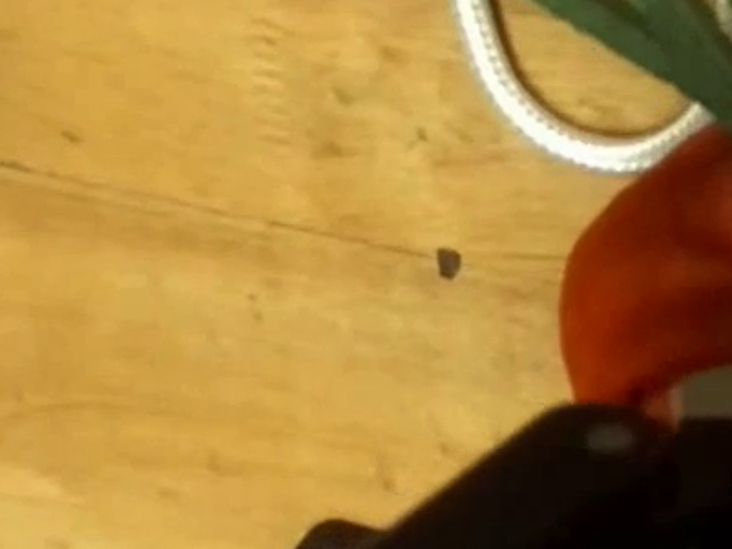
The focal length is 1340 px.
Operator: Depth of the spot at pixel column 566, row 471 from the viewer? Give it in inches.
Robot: Roughly 4.5 in from the viewpoint.
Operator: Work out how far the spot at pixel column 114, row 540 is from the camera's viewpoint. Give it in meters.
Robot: About 0.325 m.
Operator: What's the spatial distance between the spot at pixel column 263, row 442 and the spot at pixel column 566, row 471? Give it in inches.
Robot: approx 7.0 in
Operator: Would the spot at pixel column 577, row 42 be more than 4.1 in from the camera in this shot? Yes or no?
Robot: yes
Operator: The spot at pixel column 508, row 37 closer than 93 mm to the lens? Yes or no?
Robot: no
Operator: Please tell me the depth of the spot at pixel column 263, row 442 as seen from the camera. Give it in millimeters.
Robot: 288 mm from the camera.
